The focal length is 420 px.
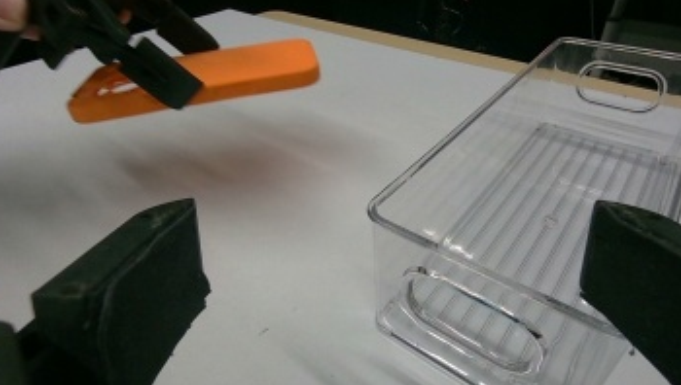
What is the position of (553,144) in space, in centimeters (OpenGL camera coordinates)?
(16.8, 3.8, -32.7)

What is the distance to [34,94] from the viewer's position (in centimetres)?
45.8

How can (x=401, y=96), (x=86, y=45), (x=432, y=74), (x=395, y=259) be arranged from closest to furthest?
(x=395, y=259)
(x=86, y=45)
(x=401, y=96)
(x=432, y=74)

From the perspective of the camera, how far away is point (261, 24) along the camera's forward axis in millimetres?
630

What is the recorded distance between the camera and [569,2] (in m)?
1.59

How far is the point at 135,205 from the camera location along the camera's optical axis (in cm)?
29.5

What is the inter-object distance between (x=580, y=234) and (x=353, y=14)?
66.01 inches

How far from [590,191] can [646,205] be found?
0.03 meters

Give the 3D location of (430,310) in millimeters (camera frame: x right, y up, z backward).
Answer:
(37, -48, -172)

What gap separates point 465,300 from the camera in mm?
158

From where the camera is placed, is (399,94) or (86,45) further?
(399,94)

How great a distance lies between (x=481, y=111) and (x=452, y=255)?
0.11 m

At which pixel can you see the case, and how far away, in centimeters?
[234,69], 26.4 centimeters

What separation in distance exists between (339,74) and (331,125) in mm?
114

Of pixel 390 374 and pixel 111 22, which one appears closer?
pixel 390 374

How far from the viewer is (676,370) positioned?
0.226 feet

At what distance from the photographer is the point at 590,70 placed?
1.034 feet

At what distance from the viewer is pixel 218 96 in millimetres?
251

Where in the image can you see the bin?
(545, 220)
